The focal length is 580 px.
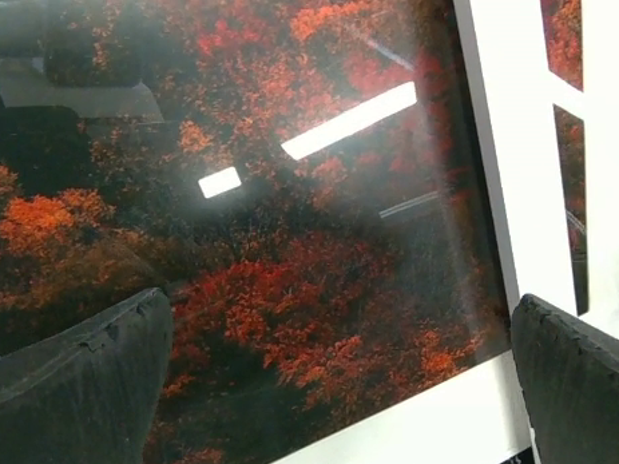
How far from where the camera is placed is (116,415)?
0.116m

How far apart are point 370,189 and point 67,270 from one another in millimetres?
82

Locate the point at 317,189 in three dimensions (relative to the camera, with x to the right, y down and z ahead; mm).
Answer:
(3, -12, 160)

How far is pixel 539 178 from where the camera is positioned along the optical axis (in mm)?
184

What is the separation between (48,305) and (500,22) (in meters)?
0.143

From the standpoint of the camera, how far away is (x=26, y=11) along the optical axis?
12.5cm

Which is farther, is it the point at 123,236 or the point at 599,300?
the point at 599,300

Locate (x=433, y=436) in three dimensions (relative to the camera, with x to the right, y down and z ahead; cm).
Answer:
(4.5, 7.3, 20.3)

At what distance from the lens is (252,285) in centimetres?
16.2

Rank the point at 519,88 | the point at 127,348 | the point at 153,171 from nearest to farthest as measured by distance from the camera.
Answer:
the point at 127,348 < the point at 153,171 < the point at 519,88

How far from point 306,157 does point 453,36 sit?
0.054m

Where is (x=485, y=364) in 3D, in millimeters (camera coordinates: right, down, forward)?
(63, 47, 202)

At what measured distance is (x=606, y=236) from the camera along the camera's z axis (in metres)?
0.203

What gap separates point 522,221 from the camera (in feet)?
0.605

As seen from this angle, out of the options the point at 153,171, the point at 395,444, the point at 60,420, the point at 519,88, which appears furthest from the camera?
the point at 395,444

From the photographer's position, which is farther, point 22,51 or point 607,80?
point 607,80

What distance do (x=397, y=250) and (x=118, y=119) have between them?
8.7 cm

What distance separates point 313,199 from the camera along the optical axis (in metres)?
0.160

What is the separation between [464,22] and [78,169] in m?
0.109

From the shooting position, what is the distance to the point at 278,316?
0.167 metres

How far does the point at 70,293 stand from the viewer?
0.146m

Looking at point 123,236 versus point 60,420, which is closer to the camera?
point 60,420

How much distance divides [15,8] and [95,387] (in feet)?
0.264
